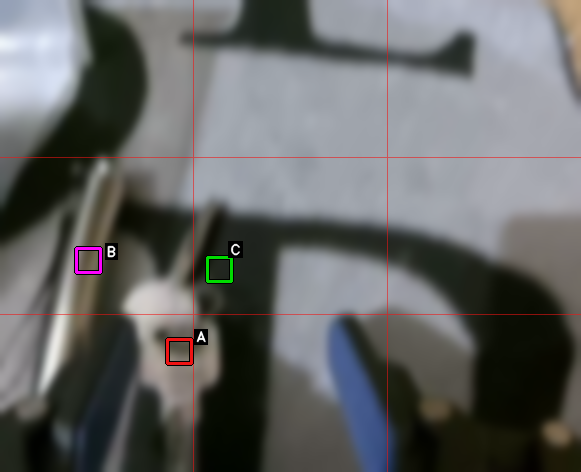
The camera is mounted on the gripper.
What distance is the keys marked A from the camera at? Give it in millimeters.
127 millimetres.
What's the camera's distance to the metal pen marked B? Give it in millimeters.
131 millimetres.
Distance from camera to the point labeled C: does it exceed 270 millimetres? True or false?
False.
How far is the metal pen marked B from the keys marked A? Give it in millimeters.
43 millimetres.
